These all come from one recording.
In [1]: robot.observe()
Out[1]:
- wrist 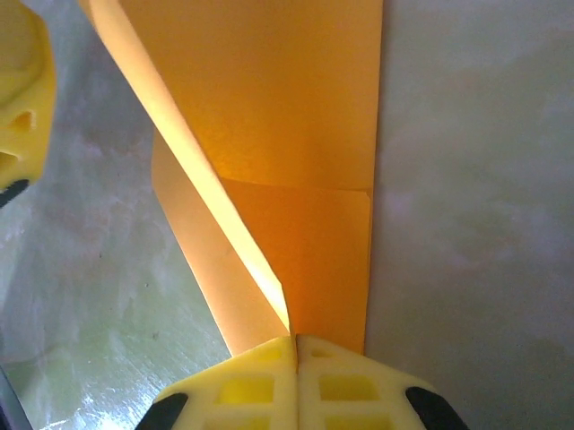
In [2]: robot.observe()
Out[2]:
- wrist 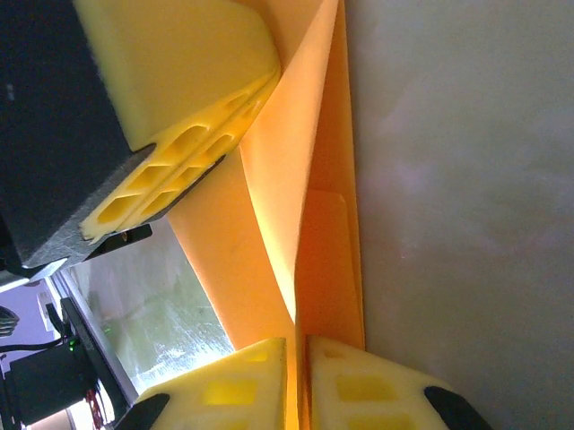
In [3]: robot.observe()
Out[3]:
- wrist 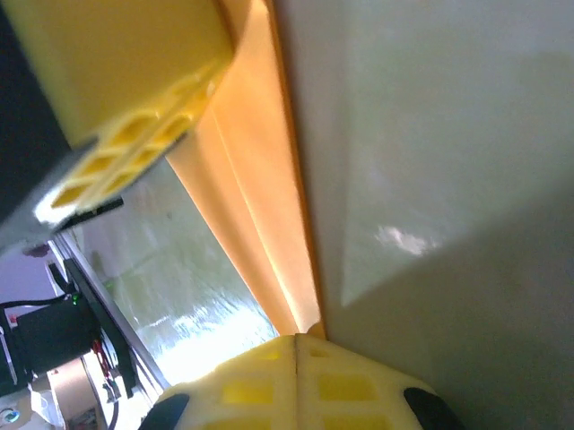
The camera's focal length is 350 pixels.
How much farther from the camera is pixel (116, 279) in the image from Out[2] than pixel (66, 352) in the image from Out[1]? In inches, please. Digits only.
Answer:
1.9
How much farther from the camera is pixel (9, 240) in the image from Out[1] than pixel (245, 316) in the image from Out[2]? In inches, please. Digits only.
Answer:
5.8
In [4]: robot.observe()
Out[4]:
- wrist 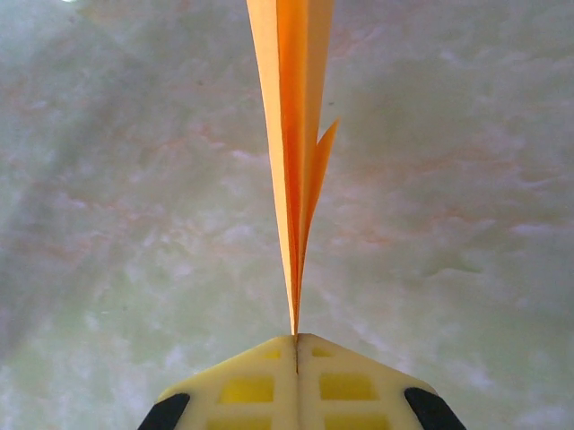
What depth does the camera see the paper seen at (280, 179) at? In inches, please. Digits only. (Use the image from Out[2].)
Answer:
3.5
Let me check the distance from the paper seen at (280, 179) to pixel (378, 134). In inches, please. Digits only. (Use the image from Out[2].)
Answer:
1.1
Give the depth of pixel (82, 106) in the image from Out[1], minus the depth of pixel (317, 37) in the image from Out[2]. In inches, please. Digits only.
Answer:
4.5
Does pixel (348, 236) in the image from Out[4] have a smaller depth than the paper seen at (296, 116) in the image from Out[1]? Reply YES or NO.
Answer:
NO.
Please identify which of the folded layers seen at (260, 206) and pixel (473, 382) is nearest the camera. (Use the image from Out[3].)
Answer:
pixel (473, 382)
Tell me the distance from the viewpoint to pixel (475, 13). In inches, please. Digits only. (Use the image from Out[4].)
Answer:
8.1
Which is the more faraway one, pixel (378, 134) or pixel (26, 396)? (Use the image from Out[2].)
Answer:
pixel (26, 396)
